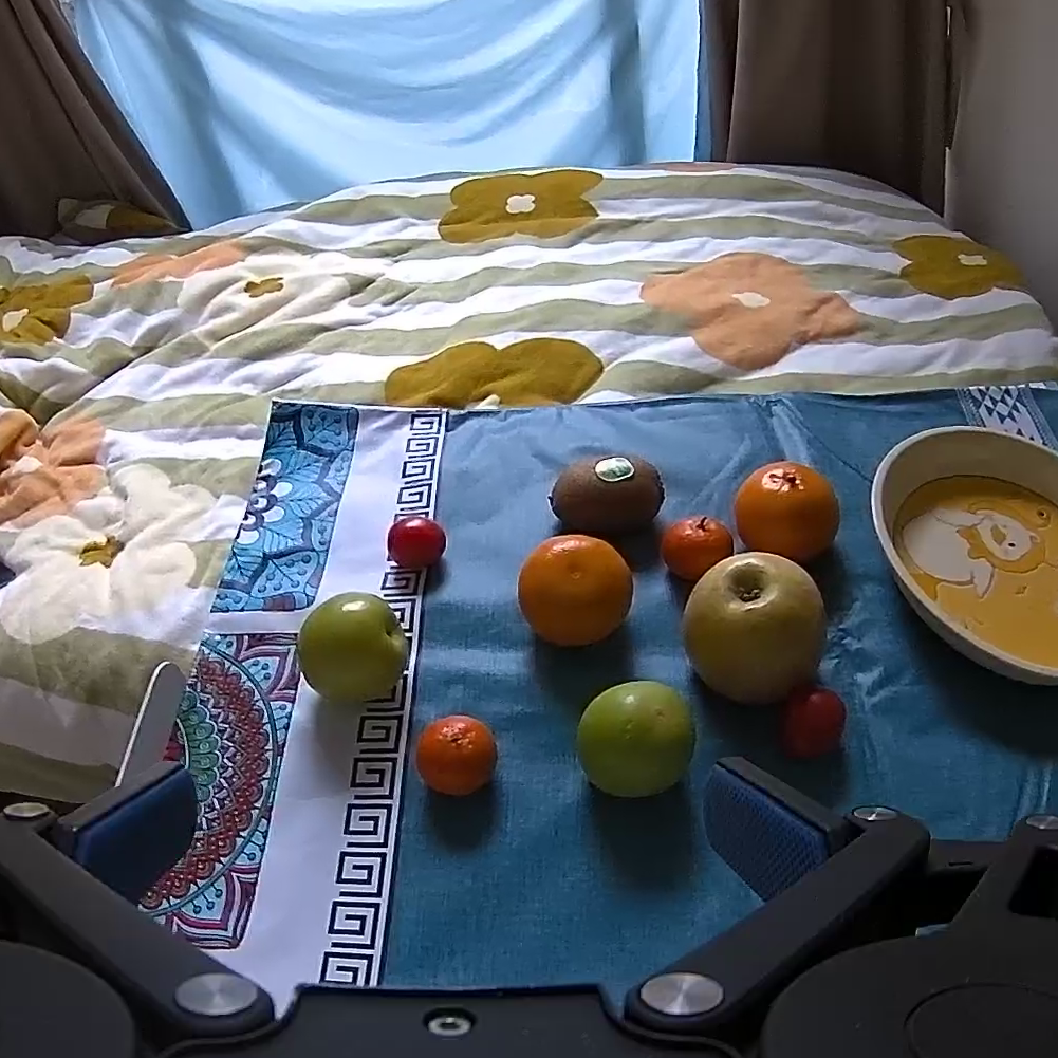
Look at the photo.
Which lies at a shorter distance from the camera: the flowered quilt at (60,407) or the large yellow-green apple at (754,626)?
The large yellow-green apple is the nearer one.

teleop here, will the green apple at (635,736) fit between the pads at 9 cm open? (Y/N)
Y

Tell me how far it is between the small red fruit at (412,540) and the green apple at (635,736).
approx 18.8 cm

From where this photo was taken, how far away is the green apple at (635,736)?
33.0 cm from the camera.

